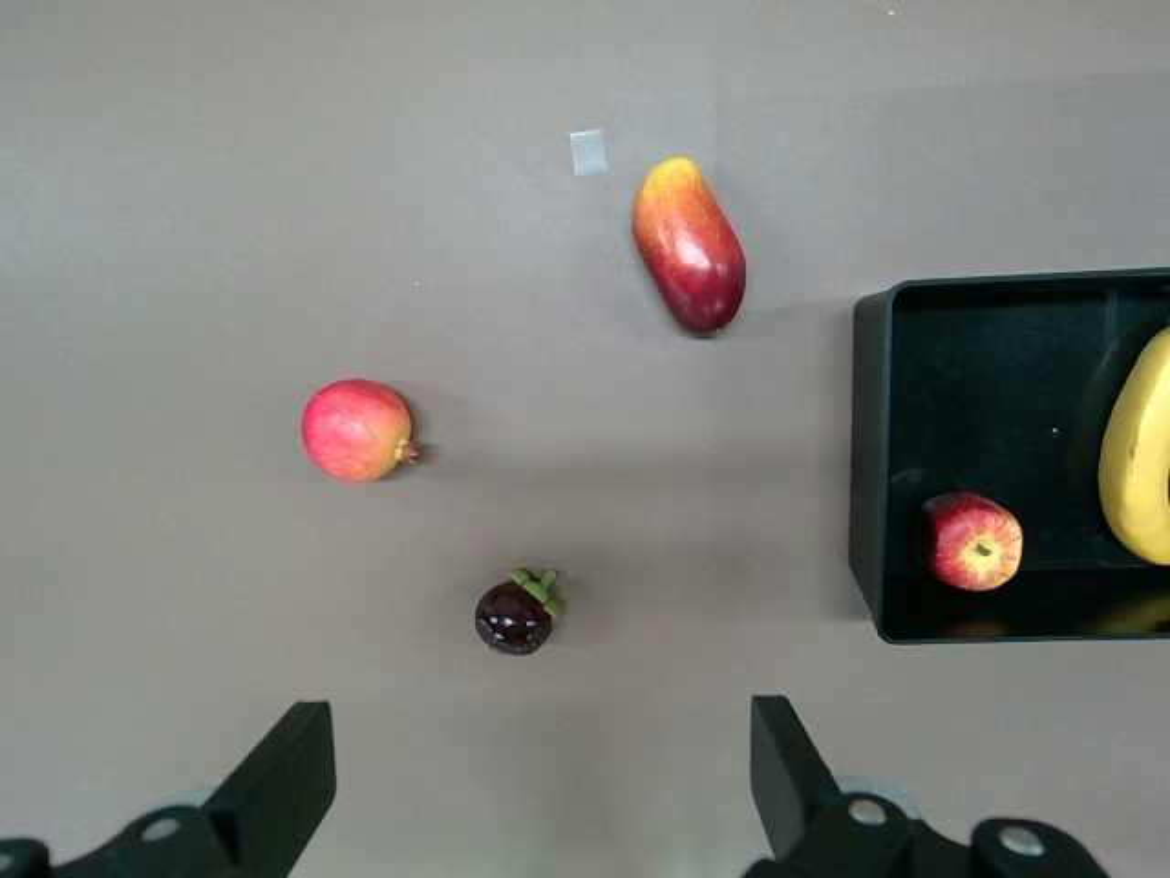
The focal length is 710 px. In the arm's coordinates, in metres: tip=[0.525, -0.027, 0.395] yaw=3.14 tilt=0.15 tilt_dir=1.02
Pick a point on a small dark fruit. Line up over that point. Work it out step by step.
Small dark fruit: pixel (518, 613)
Where the gripper would land: (617, 416)
Error right in the picture ≈ -0.076 m
Error up in the picture ≈ -0.143 m
Picture right, in the arm's axes = (cos(yaw), sin(yaw)) = (cos(3.14), sin(3.14)) = (-1.000, 0.002)
Picture up, in the arm's axes = (-sin(yaw), cos(yaw)) = (-0.002, -1.000)
Move = error right × picture right + error up × picture up = -0.076 × (-1.000, 0.002) + (-0.143) × (-0.002, -1.000) = (0.076, 0.143) m
Target = tip + move = (0.525, -0.027) + (0.076, 0.143) = (0.601, 0.116) m
Length of the move = √(0.076² + 0.143²) = 0.162 m
Lined up before the move (within 0.02 m)? 0.162 ≥ 0.02, so no
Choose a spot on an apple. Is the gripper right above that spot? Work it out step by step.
Apple: pixel (969, 540)
Where the gripper would land: (617, 416)
Error right in the picture ≈ 0.249 m
Error up in the picture ≈ -0.081 m
Picture right, in the arm's axes = (cos(yaw), sin(yaw)) = (cos(3.14), sin(3.14)) = (-1.000, 0.002)
Picture up, in the arm's axes = (-sin(yaw), cos(yaw)) = (-0.002, -1.000)
Move = error right × picture right + error up × picture up = 0.249 × (-1.000, 0.002) + (-0.081) × (-0.002, -1.000) = (-0.249, 0.081) m
Target = tip + move = (0.525, -0.027) + (-0.249, 0.081) = (0.276, 0.054) m
Length of the move = √((-0.249)² + 0.081²) = 0.262 m
Lined up (within 0.02 m)? 0.262 ≥ 0.02, so no
